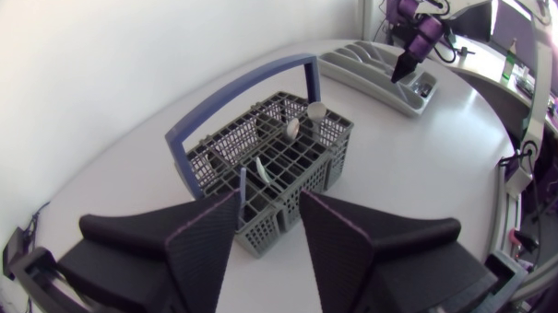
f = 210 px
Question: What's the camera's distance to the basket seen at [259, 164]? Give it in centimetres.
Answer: 22.9

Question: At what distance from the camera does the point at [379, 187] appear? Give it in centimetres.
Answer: 34.2

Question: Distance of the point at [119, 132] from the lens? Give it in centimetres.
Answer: 51.5

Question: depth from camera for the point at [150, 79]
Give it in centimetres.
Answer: 51.9

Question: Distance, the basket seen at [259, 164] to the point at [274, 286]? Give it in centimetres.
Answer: 17.9

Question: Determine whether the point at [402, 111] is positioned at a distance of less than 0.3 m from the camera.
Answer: no

